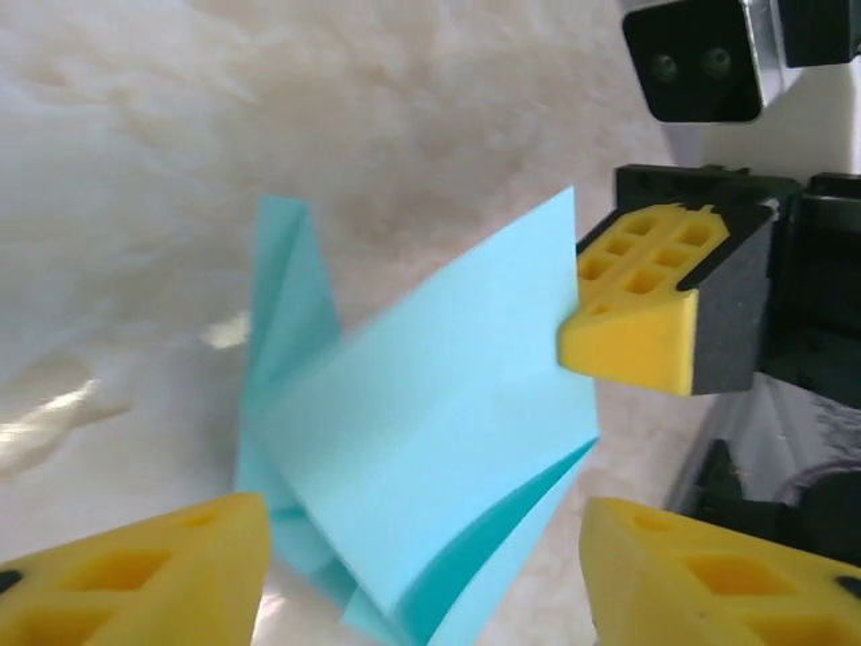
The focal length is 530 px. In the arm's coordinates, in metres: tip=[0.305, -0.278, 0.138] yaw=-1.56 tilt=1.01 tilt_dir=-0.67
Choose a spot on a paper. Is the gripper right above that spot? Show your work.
Paper: at (413, 447)
Spot straight below the gripper: (317, 509)
Error right in the image: about 0.021 m
Error up in the image: about 0.015 m
Image right, in the arm's axes = (cos(yaw), sin(yaw)) = (cos(-1.56), sin(-1.56)) = (0.011, -1.000)
Image up, in the arm's axes = (-sin(yaw), cos(yaw)) = (1.000, 0.011)
Move = error right * image right + error up * image up = 0.021 * (0.011, -1.000) + 0.015 * (1.000, 0.011) = (0.015, -0.021) m
Target = tip + move = (0.305, -0.278) + (0.015, -0.021) = (0.320, -0.299) m
Distance to move = sqrt(0.015^2 + (-0.021)^2) = 0.026 m
Lined up (within 0.02 m)? 0.026 >= 0.02, so no
